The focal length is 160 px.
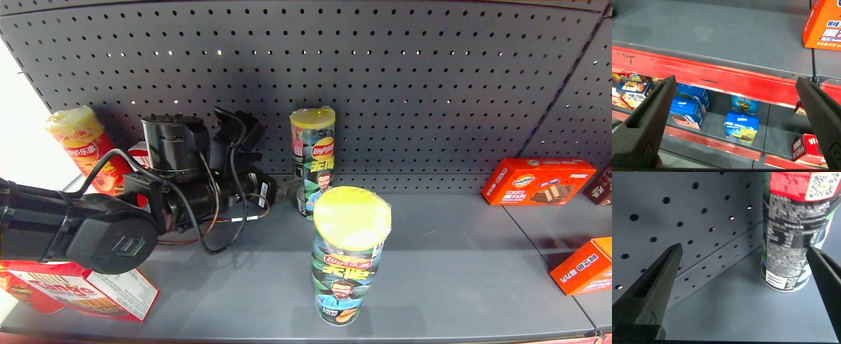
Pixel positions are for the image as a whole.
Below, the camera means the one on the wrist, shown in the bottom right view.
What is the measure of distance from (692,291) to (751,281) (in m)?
0.084

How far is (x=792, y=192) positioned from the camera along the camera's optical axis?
97 mm

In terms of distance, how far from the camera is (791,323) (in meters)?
0.194

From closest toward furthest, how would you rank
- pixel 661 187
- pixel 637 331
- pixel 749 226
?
pixel 637 331 < pixel 661 187 < pixel 749 226

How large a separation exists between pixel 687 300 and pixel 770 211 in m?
0.165

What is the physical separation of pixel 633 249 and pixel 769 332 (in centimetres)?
17.2

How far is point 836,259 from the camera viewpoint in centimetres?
23.3

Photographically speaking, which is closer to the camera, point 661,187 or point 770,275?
point 661,187

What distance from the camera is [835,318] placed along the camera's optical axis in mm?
88

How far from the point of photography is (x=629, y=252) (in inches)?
5.01

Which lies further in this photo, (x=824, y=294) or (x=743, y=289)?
(x=743, y=289)

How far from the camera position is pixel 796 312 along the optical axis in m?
0.200

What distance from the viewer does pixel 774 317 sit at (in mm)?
200

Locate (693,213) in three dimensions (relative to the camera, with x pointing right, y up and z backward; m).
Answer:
(-0.028, 0.038, -0.139)

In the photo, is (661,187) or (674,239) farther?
(674,239)

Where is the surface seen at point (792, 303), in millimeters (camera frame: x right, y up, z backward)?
(87, -60, -206)

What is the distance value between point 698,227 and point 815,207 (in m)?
0.098

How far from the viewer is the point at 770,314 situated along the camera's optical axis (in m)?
0.203

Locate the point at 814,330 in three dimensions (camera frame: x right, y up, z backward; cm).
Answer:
(10.6, -8.8, -18.6)

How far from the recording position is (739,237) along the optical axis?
202mm

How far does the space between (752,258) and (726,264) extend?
1.74 inches

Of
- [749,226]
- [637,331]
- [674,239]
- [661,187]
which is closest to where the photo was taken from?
[637,331]

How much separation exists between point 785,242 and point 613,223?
0.412ft
